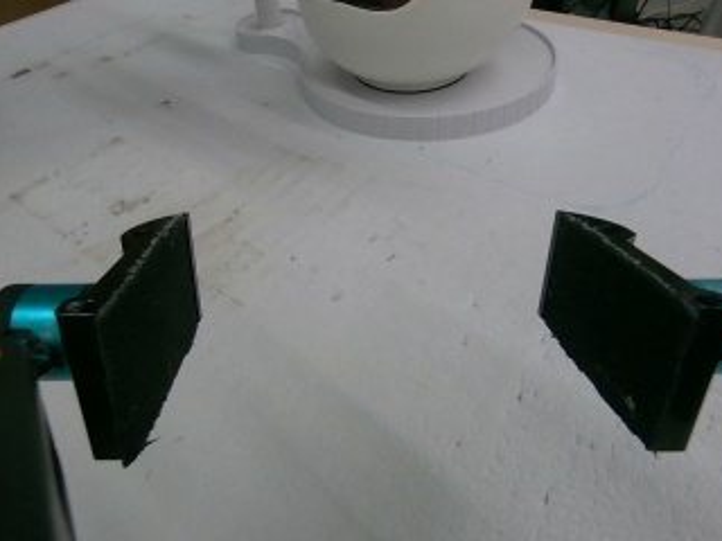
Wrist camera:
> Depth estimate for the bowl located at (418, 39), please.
The camera is 25.0 centimetres from the bowl located at (418, 39).
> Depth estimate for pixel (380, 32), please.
The camera is 24.9 centimetres from pixel (380, 32).
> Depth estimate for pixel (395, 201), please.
The camera is 24.5 centimetres from pixel (395, 201).
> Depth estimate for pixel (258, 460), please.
The camera is 15.7 centimetres from pixel (258, 460).
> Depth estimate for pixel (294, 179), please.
The camera is 26.3 centimetres from pixel (294, 179).
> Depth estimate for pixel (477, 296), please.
The camera is 20.1 centimetres from pixel (477, 296).
